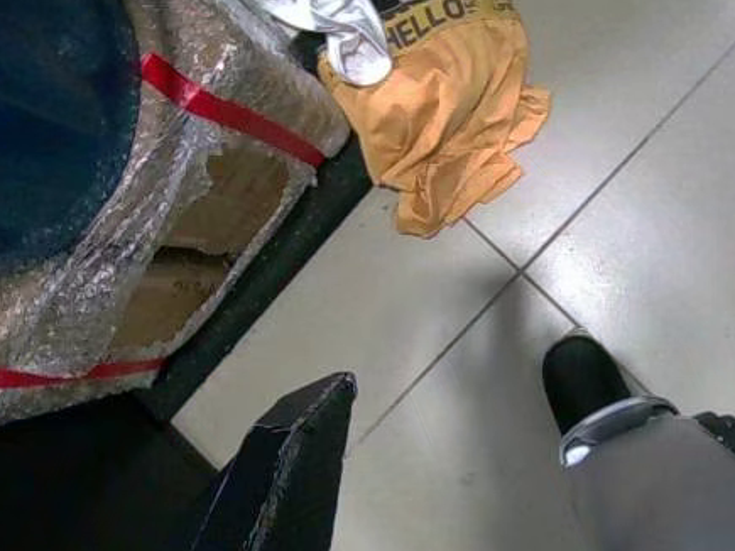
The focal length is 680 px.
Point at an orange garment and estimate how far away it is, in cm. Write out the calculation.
Position in the image: (438, 125)
Edge pixels: (399, 6), (496, 194)
Apparent size = √((496 − 399)² + (194 − 6)²) = 212 px
True size ≈ 18.0 cm
Depth = focal length × true size ÷ apparent size = 680 × 18.0 ÷ 212 = 57.7 cm
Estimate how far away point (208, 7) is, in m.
0.394
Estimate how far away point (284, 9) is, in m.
0.558
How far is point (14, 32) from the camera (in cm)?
29.4
